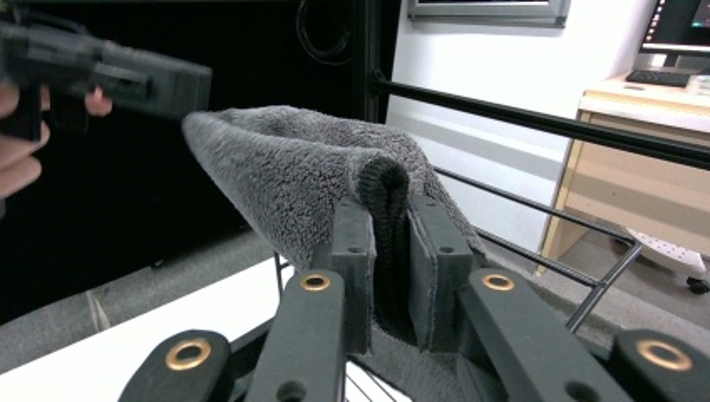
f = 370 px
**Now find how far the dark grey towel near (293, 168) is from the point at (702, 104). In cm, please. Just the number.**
130.7

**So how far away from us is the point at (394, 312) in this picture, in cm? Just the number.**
9.5

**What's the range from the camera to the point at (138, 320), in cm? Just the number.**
48.3

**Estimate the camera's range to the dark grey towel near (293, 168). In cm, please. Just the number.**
10.7

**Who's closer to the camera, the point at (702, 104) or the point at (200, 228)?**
point at (702, 104)

